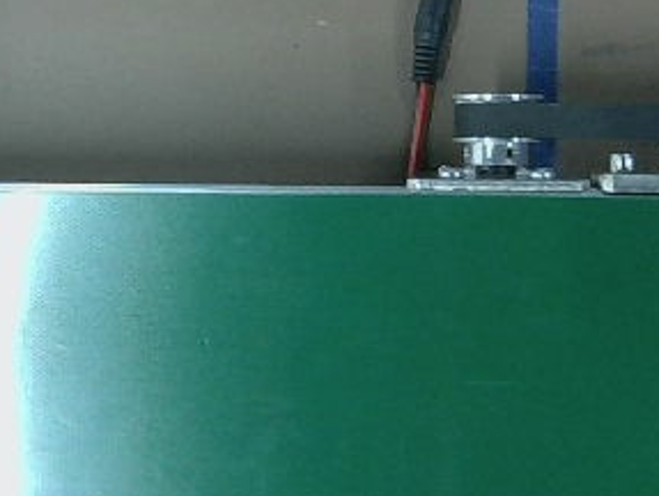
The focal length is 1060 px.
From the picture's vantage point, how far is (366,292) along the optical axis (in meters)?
0.295

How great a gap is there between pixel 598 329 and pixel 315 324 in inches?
3.03

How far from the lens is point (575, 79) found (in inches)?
13.66

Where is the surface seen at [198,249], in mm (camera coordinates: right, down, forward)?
(-37, 0, 300)

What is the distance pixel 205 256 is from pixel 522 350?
92 millimetres

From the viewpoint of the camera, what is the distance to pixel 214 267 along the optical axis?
30.0cm

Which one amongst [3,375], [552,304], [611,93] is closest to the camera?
[552,304]

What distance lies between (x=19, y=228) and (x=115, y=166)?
67 mm

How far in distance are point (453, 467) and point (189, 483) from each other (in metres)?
0.075

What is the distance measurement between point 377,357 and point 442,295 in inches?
0.98

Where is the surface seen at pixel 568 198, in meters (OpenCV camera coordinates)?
(0.064, -0.013, 0.284)

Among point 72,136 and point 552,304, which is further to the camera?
point 72,136

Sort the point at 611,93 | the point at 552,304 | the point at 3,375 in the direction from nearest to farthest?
the point at 552,304
the point at 3,375
the point at 611,93

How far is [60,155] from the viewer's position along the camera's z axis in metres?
0.369

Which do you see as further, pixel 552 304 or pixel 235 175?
pixel 235 175

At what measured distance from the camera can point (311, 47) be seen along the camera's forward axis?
14.01 inches

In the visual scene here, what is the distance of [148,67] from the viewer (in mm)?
363

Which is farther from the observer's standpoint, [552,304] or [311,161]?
[311,161]

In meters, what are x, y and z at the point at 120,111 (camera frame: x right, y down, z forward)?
(-0.073, -0.047, 0.365)

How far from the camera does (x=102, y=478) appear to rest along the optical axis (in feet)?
1.018

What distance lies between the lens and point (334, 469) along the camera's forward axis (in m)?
0.302

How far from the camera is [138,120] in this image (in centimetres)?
36.5

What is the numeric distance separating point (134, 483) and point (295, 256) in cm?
8.1
